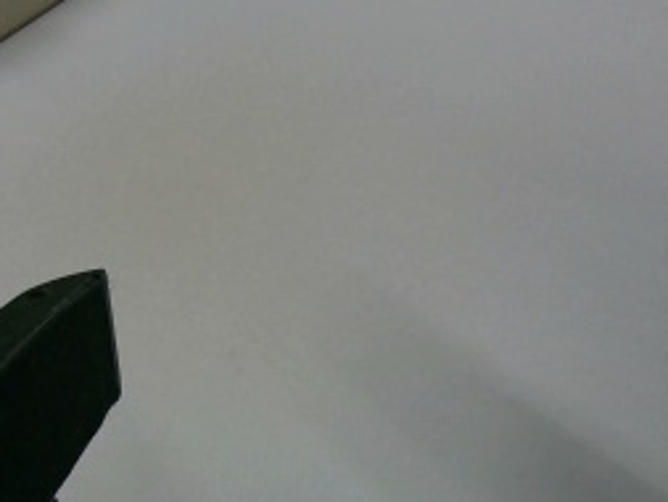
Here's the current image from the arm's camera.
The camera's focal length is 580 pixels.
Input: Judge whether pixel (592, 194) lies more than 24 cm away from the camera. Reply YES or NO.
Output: NO
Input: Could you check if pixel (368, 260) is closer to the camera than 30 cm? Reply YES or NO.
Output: YES
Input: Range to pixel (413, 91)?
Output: About 23.4 cm
